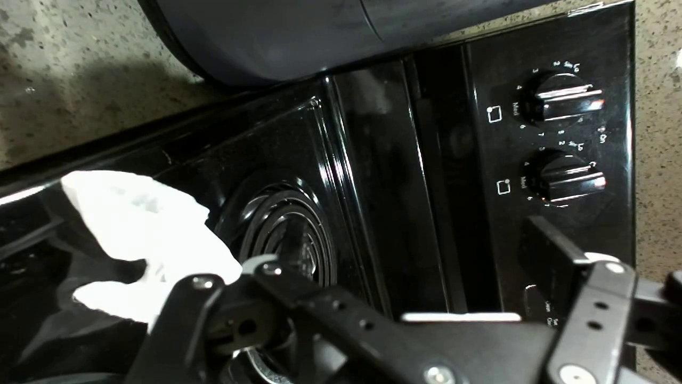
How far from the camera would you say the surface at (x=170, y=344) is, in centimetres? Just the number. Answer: 8.5
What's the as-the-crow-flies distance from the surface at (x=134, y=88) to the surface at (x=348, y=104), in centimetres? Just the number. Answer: 21.4
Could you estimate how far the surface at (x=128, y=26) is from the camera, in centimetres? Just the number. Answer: 26.4
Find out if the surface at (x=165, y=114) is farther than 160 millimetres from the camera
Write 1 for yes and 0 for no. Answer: 1
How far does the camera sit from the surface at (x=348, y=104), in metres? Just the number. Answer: 0.418
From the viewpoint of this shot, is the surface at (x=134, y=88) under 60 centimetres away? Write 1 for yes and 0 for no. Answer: 1
